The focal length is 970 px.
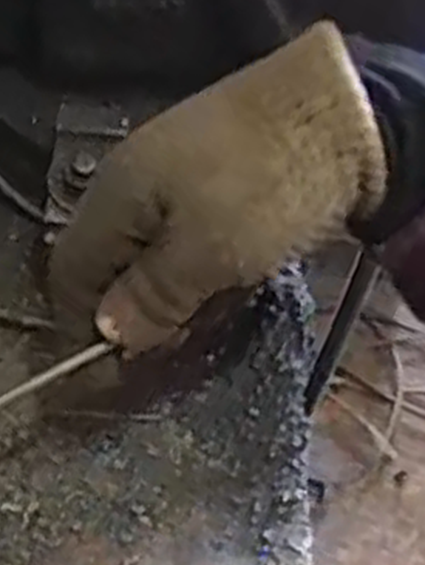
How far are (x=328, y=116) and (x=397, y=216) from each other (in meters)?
0.046

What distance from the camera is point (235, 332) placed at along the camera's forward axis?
1.482 ft

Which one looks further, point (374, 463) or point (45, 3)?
point (374, 463)

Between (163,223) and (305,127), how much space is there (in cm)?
5.9

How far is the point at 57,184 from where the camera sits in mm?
418

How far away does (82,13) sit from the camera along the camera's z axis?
1.355 ft

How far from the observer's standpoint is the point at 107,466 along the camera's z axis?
43.4 centimetres

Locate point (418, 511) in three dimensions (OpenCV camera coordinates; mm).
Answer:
(273, 307, 1357)

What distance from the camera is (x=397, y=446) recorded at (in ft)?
4.556

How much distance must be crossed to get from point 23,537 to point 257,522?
0.332 ft

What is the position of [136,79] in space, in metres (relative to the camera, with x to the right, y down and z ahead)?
(-0.035, -0.094, 0.443)

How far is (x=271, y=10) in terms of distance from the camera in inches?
15.73

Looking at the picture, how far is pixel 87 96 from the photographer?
458mm

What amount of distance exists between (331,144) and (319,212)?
0.024 metres

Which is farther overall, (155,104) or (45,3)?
(155,104)

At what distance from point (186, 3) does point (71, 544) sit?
23.5cm

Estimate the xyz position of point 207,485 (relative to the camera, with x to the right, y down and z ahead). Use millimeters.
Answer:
(-3, 90, 436)

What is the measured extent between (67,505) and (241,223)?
172 mm

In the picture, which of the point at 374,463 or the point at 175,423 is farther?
the point at 374,463

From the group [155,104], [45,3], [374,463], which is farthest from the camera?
[374,463]

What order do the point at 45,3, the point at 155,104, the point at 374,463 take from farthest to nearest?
the point at 374,463
the point at 155,104
the point at 45,3

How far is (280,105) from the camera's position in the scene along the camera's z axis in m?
0.323

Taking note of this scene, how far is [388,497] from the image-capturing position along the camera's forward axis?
53.51 inches
